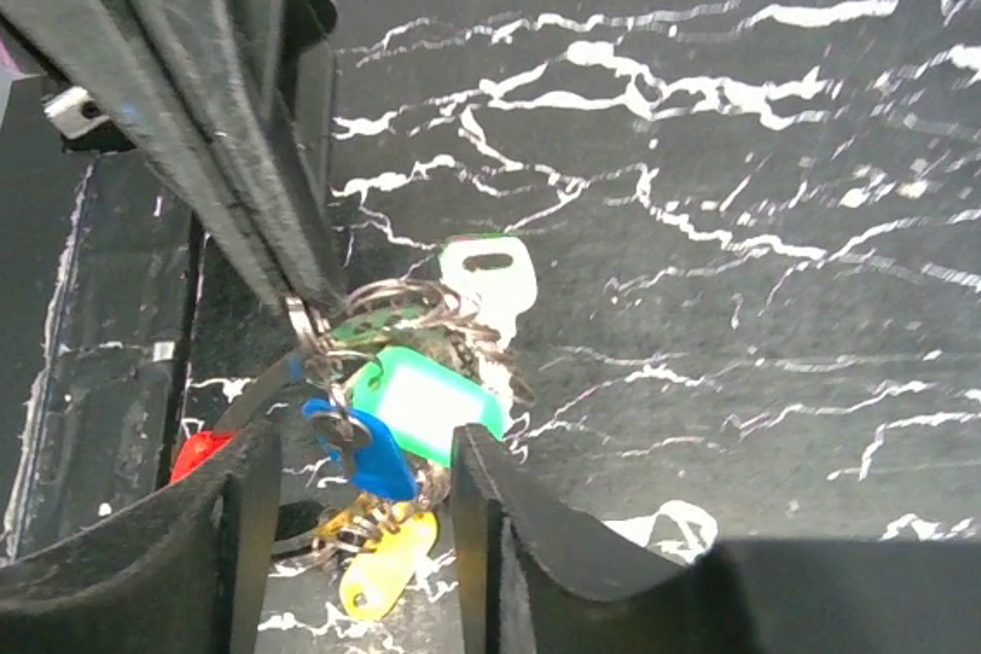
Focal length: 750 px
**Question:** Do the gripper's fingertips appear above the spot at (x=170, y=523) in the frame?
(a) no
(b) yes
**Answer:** b

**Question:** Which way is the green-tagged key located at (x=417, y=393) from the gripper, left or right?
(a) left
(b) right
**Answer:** b

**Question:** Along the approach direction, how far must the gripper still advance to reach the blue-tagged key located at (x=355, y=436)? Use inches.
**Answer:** 0.6 in

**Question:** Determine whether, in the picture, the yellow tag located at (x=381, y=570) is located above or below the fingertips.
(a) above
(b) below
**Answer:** b

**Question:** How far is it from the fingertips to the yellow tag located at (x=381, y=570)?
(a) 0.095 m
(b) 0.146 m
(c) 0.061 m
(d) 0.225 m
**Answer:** b

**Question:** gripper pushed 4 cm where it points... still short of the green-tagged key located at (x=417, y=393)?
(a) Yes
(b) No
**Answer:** b

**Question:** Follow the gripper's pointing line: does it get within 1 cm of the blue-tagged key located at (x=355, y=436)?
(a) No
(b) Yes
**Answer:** a

